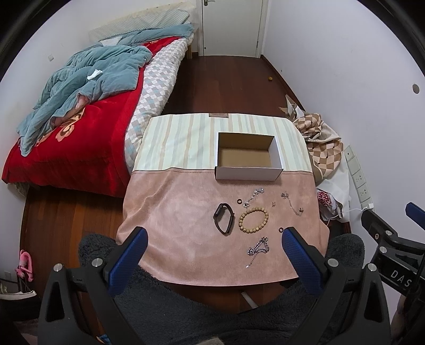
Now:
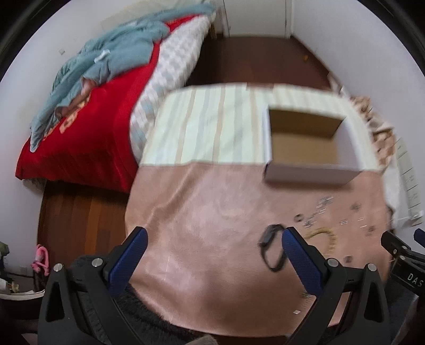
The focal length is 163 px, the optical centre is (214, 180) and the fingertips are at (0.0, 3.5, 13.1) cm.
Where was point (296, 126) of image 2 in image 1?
[239, 143]
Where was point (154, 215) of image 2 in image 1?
[146, 202]
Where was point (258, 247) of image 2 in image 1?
[213, 219]
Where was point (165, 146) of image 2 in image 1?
[151, 157]
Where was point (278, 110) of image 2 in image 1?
[225, 134]
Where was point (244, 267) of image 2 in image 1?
[205, 232]
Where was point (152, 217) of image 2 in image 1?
[144, 203]
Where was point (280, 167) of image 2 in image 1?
[223, 169]
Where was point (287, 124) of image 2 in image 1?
[233, 142]
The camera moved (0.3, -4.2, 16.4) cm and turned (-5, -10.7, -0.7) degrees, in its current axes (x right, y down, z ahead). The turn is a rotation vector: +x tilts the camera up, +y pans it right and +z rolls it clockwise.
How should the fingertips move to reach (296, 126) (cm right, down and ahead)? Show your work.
Same point in image 1: (239, 143)
Lens distortion: too large to triangulate
Depth ~ 28.7 cm
Right of the camera ~ 16.6 cm
Down from the camera ~ -10.9 cm
From the fingertips = (right, down, depth) - fingertips = (16.6, -10.9, 28.7) - (0.0, 3.5, 13.1) = (16.6, -14.4, 15.6) cm
Between the fingers? no
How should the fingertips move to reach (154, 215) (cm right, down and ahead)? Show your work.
Same point in image 1: (146, 202)
Lens distortion: small
With the camera's turn undone = (146, 202) rotated by (5, 10.7, 0.7) degrees = (180, 186)
Parallax in y = 186 - 215 = -29 px
Pixels from centre = 186 - 180 = 6 px
Depth = (focal length * move down - pixels from centre * move ahead) / parallax = (163 * (-4.2) - 6 * 16.4) / (-29) = (-684.6 - 98.4) / (-29) = -783 / (-29) = 27.0 cm
Right of the camera ~ -10.5 cm
Down from the camera ~ 6.2 cm
From the fingertips = (right, down, depth) - fingertips = (-10.5, 6.2, 27.0) - (0.0, 3.5, 13.1) = (-10.5, 2.7, 13.9) cm
Between the fingers? no
